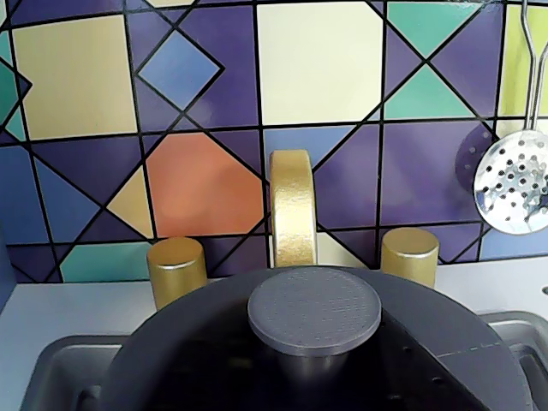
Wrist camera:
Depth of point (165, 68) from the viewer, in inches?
About 9.7 inches.
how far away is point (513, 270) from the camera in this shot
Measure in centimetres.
About 29.9 centimetres.
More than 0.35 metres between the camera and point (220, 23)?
No.
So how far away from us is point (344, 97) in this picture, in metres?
About 0.259 metres.
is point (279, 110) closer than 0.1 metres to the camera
No.
